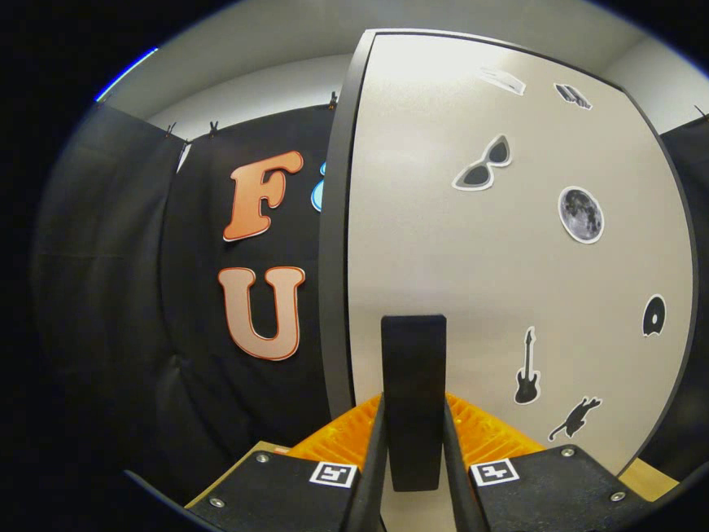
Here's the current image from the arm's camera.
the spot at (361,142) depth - 16.2 cm
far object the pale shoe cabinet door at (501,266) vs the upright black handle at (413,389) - The pale shoe cabinet door
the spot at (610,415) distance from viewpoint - 11.2 cm
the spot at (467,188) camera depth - 15.3 cm
